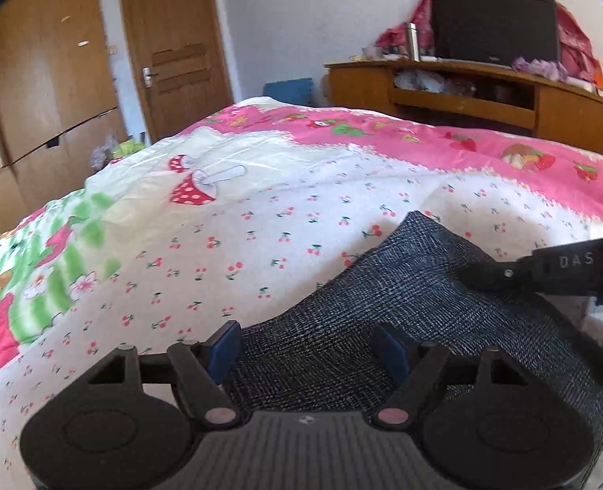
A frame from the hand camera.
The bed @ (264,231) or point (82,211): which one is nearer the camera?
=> I'd say the bed @ (264,231).
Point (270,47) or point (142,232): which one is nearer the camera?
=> I'd say point (142,232).
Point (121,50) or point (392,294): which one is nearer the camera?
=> I'd say point (392,294).
